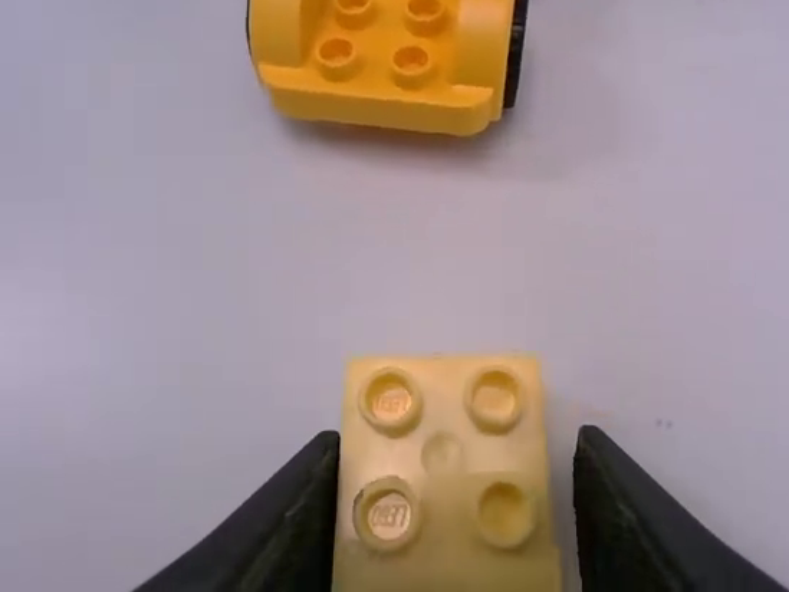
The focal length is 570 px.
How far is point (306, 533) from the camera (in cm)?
7.2
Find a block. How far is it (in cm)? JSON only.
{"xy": [444, 502], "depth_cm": 8.2}
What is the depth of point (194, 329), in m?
0.115
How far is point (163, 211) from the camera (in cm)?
12.8
